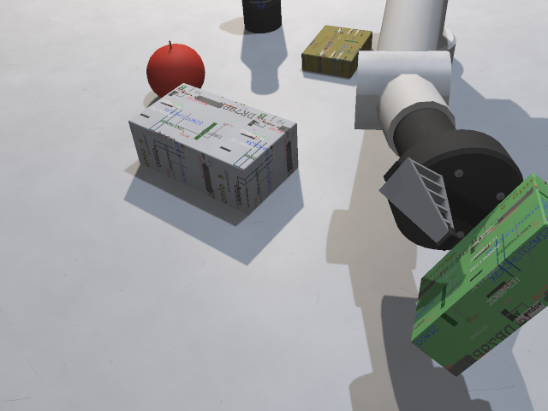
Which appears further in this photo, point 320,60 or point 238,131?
point 320,60

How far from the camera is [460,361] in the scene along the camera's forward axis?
0.300 m

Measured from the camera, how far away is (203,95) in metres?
0.651

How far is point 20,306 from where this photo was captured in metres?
0.519

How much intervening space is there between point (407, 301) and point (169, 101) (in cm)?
34.3

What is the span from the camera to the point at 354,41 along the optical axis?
794 millimetres

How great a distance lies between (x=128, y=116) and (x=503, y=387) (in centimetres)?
53.8

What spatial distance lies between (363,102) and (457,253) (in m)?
0.175

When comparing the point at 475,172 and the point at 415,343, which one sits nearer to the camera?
the point at 415,343

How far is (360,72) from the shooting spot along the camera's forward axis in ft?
1.517

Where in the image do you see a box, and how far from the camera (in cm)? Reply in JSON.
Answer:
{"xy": [217, 145], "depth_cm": 57.9}

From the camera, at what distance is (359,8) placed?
3.039 feet

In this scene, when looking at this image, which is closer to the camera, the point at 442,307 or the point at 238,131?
the point at 442,307

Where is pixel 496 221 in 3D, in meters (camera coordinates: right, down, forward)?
(0.120, 0.009, 0.316)

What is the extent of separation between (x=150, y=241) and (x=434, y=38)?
32.7cm

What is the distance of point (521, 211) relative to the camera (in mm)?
294

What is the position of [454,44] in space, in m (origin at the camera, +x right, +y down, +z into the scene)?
(0.235, -0.211, 0.759)

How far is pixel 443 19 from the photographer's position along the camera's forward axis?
0.744 m
